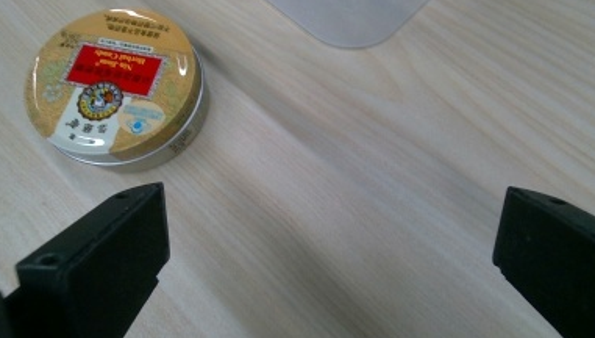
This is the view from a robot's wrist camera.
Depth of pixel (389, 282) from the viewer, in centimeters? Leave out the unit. 13.6
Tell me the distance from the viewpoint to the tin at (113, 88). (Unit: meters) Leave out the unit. 0.137
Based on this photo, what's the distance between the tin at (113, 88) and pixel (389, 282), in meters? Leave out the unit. 0.136
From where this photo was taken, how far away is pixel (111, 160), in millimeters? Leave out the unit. 134
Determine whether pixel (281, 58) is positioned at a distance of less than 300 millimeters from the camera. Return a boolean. true
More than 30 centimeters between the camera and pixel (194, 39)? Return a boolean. false
